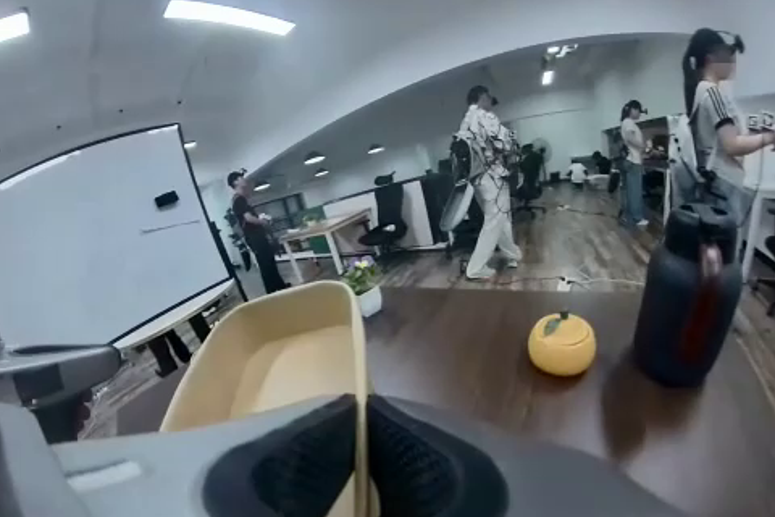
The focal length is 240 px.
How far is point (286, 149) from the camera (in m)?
3.804
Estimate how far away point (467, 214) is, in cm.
244.8
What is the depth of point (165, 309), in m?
0.982
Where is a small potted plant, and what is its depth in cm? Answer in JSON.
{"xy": [364, 272], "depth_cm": 56.1}
